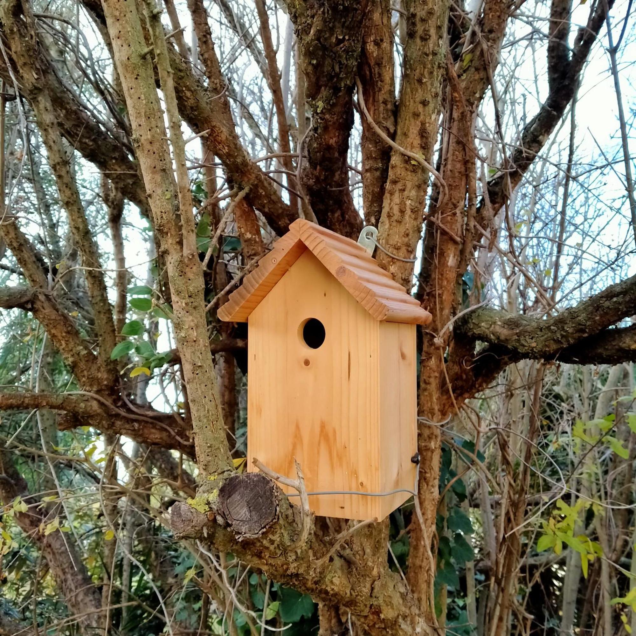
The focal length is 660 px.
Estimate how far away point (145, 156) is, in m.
0.52
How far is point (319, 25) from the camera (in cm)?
65.2
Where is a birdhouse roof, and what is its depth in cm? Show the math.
Pixel: (342, 270)
Endpoints: (248, 274), (430, 314)
Apparent span = sqrt((430 - 248)^2 + (314 - 274)^2) = 186 px
True span: about 16.8 cm
Depth = focal length * true span / apparent span = 660 * 16.8 / 186 = 59.6 cm
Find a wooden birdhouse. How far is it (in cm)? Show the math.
Pixel: (330, 372)
Endpoints: (299, 219), (360, 517)
Apparent span = sqrt((360 - 299)^2 + (517 - 219)^2) = 304 px
True span: about 27.4 cm
Depth = focal length * true span / apparent span = 660 * 27.4 / 304 = 59.5 cm
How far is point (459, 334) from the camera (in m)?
0.77
